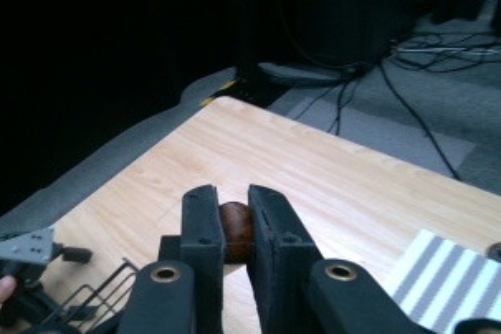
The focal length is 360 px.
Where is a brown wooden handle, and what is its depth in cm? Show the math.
Position in the image: (237, 232)
Opposite edges: (234, 203), (241, 264)
Span in pixels = √((241 - 234)² + (264 - 203)²) = 61 px
Real span ≈ 1.8 cm
Depth = focal length × real span / span in pixels = 360 × 1.8 / 61 = 10.6 cm
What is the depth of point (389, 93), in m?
1.598
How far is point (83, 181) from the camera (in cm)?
156.0
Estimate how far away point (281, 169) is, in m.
0.574
